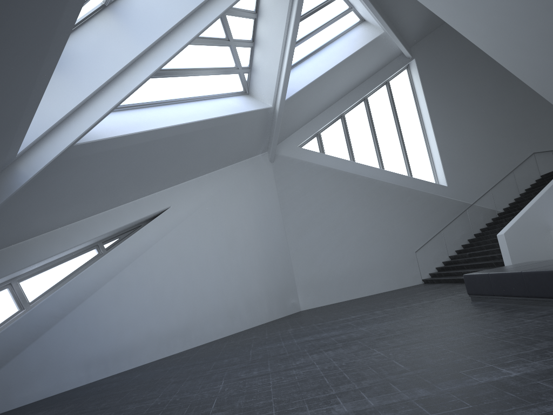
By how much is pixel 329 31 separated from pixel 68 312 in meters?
13.6

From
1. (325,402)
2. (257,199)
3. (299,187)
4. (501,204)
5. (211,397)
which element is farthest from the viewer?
(501,204)

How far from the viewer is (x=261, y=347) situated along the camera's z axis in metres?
9.34

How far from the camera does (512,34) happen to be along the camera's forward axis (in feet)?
40.8

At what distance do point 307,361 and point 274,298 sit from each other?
8.99 metres

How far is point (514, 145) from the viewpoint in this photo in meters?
21.9

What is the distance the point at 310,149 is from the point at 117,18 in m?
11.3

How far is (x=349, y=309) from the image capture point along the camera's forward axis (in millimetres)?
13929

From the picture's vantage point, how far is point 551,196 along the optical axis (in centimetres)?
1354

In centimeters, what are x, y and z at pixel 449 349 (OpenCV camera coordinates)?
(207, 171, 574)

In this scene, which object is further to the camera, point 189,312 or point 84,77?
point 189,312

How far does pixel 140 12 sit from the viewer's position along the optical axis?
918 cm

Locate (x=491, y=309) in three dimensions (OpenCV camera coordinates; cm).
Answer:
(372, 177, 829)

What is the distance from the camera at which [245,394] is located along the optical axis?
5517mm

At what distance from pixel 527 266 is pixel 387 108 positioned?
13.2 m

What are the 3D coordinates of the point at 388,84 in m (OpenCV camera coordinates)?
(4.93, -5.43, 21.06)

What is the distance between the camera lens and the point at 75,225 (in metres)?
10.2

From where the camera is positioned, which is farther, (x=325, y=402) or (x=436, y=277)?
(x=436, y=277)

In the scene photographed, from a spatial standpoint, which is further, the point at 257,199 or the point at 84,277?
the point at 257,199

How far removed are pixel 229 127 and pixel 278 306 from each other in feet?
20.0

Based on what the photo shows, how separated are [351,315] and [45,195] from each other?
7.58 m

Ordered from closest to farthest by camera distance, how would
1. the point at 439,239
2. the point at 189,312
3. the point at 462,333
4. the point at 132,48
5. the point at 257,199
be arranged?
the point at 462,333, the point at 132,48, the point at 189,312, the point at 257,199, the point at 439,239

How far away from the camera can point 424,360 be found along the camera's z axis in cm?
543
